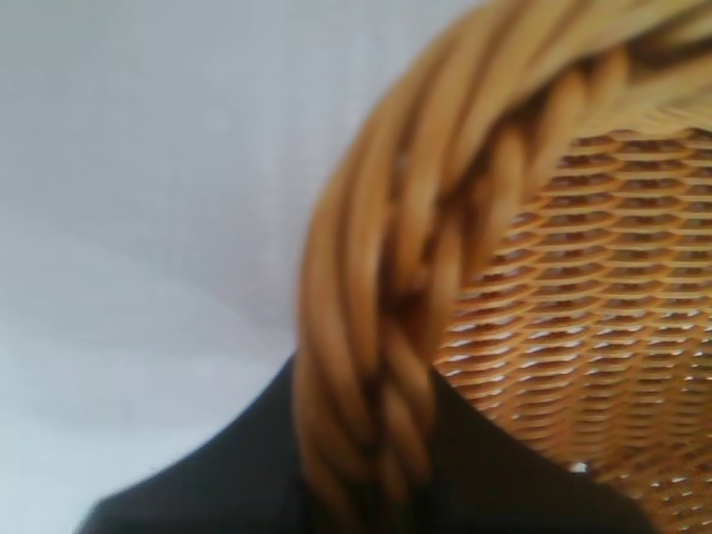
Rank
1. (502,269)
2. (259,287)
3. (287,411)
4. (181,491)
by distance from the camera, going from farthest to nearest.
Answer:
(259,287) → (502,269) → (287,411) → (181,491)

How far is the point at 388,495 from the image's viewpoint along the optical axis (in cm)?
8.7

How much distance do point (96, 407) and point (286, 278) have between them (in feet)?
0.28

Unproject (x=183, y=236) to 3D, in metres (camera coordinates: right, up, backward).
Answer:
(-0.063, 0.005, -0.200)

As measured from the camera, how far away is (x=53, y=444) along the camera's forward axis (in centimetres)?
21.7

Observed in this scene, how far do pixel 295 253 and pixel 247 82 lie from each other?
2.46 inches

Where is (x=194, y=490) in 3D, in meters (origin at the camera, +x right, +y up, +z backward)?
(-0.018, -0.025, -0.061)

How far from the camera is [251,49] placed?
0.18 meters

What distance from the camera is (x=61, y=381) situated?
208 millimetres

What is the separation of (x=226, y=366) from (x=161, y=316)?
1.27 inches

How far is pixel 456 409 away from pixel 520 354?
11.5 cm

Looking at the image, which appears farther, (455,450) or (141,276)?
(141,276)

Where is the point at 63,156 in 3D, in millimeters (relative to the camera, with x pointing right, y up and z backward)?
(-94, 30, -181)

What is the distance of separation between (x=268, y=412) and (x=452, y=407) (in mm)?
27

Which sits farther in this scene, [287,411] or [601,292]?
[601,292]

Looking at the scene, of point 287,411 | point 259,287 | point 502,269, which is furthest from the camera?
point 259,287

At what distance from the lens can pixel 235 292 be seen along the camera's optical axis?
0.698 ft

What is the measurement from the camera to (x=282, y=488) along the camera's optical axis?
0.06 meters

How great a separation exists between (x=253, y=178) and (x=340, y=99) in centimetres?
4.0

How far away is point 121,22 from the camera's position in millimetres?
172

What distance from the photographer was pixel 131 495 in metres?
0.06

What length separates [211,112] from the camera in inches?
7.37

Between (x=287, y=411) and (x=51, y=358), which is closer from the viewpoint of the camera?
(x=287, y=411)
